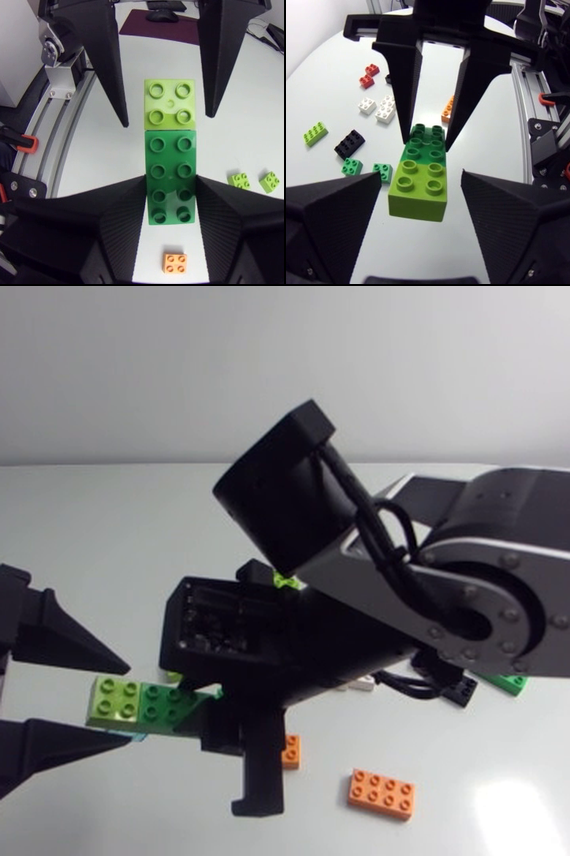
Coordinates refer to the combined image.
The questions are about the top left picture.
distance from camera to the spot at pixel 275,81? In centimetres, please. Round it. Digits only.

45

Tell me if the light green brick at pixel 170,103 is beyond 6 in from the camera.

no

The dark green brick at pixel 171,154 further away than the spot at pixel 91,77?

no

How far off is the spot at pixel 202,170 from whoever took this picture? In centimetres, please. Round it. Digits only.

30

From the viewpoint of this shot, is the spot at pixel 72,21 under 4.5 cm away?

no

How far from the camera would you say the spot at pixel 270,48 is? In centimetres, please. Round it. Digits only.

58

